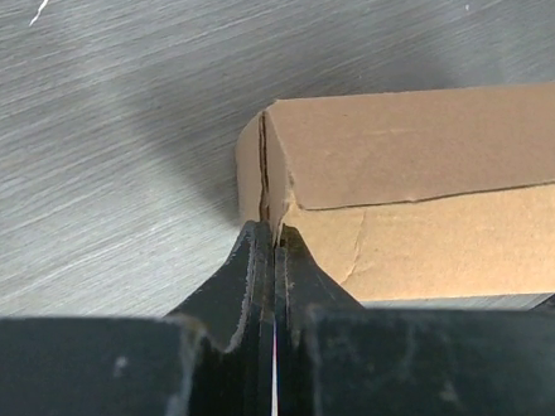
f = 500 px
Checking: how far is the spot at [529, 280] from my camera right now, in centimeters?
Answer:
18.6 cm
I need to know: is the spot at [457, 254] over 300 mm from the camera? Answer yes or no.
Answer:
no
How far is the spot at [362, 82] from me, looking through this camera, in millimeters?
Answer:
361 mm
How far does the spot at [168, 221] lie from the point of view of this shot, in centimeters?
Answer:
32.9 cm
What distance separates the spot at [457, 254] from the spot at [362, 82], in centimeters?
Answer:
22.1 cm
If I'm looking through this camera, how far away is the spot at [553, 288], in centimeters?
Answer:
19.1 cm
